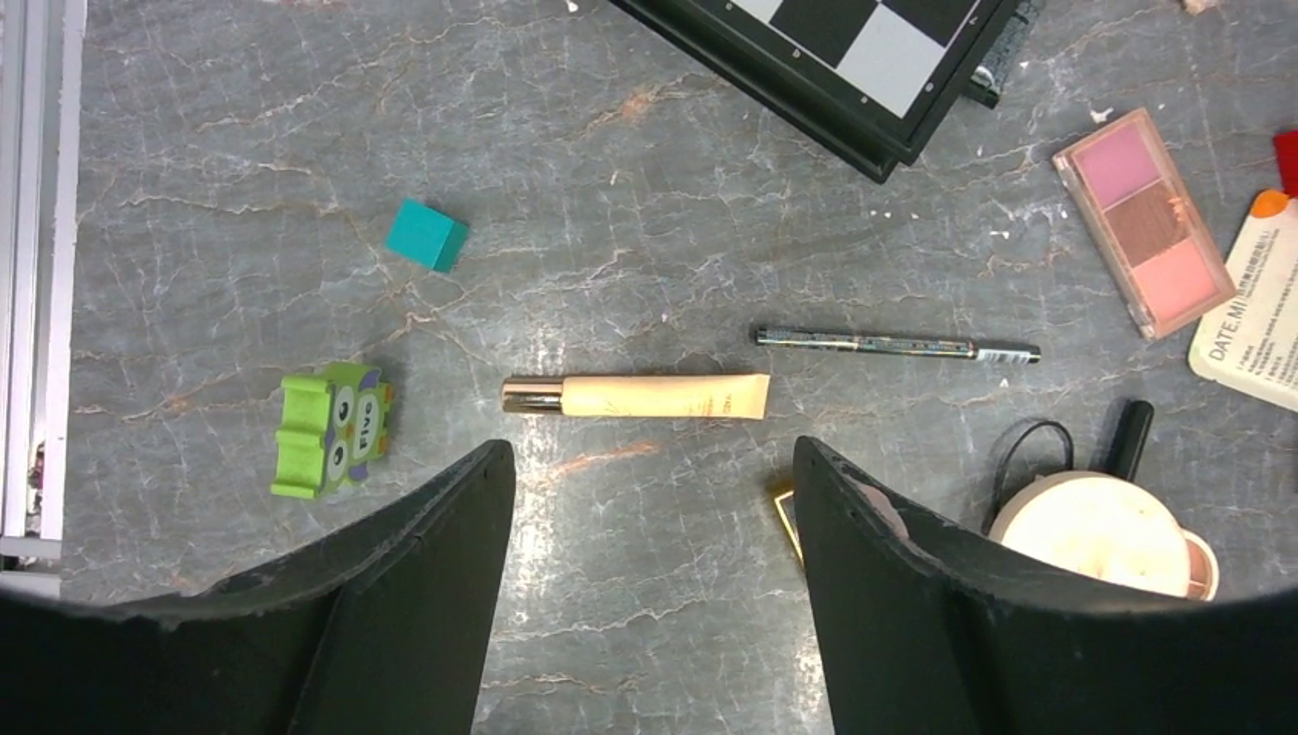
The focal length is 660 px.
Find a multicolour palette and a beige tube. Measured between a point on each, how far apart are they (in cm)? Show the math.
Multicolour palette: pixel (1119, 175), depth ~ 32.0 cm
Beige tube: pixel (655, 397), depth ~ 31.2 cm
Difference in the image plane ~ 25.1 cm
Depth difference = 32.0 - 31.2 = 0.8 cm
Total distance = sqrt(difference in the image plane**2 + depth difference**2) = sqrt(25.1**2 + 0.8**2) = 25.1 cm
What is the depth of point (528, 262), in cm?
32.4
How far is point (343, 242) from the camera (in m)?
0.322
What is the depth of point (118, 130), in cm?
31.6
